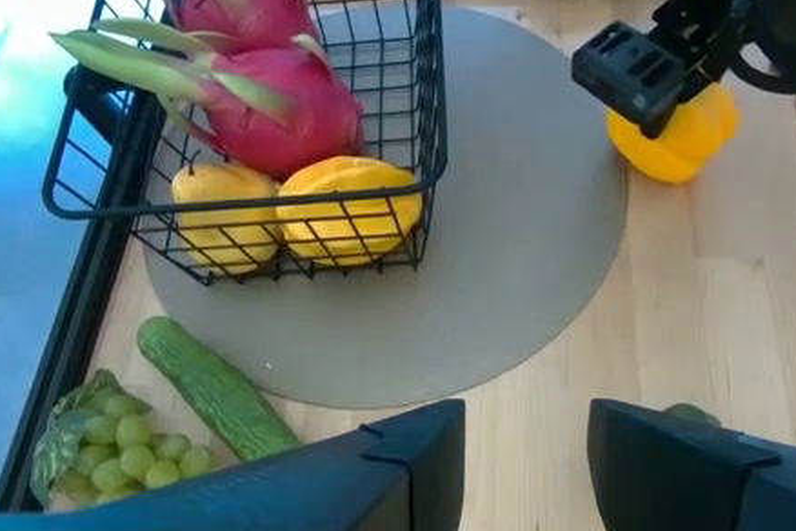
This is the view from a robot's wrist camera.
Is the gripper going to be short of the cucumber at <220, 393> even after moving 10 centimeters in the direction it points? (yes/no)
Yes.
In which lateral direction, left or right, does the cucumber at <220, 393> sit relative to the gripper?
Left.
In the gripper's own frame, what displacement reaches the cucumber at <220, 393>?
17.2 centimeters left, 11.1 centimeters down and 23.5 centimeters forward.
